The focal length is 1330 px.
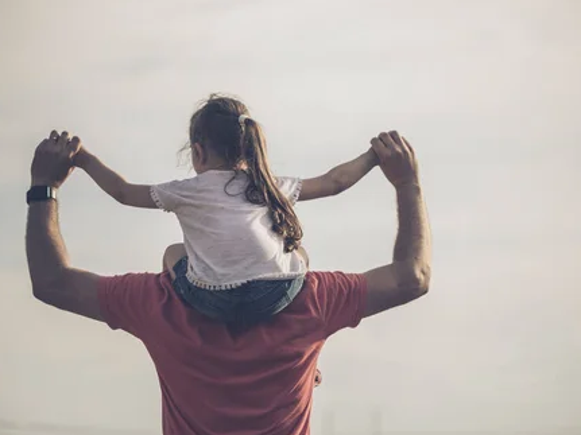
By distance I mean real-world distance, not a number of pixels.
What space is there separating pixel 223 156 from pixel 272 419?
2.61 ft

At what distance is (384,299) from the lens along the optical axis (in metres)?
3.91

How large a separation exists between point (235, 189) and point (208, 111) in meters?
0.27

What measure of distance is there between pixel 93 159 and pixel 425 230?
1061 mm

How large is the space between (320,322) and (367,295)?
0.16 metres

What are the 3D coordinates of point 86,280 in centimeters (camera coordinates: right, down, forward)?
(-60, 19, 388)

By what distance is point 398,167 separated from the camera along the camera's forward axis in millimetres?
4151

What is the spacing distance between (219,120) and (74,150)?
49 centimetres

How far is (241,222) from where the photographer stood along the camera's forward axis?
12.6 ft

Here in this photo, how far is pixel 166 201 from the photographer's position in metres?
3.91

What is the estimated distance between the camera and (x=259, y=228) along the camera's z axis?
3.87 m

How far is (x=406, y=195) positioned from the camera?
4.14 meters

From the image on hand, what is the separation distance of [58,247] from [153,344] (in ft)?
1.32

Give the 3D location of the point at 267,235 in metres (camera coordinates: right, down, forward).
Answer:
(-0.07, 0.05, 3.87)

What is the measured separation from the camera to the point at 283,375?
3893 mm

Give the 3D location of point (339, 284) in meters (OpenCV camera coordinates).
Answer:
(0.14, 0.20, 3.92)

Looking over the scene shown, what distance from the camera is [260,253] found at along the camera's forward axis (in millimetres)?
3827

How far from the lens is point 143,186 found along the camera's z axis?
3.97 meters
